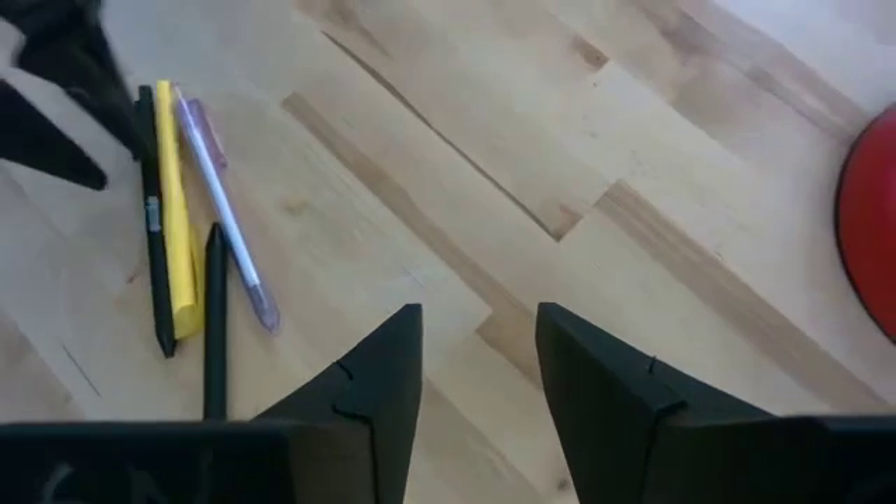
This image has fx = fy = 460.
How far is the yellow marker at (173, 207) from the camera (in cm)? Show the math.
Real size: about 14.1 cm
Edge pixels: (159, 82), (189, 335)
Apparent size = sqrt((189 - 159)^2 + (335 - 82)^2) = 255 px
Depth = focal length * real size / apparent size = 460 * 14.1 / 255 = 25.4 cm
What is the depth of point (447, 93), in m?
0.239
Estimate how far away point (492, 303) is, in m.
0.218
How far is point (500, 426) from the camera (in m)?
0.208
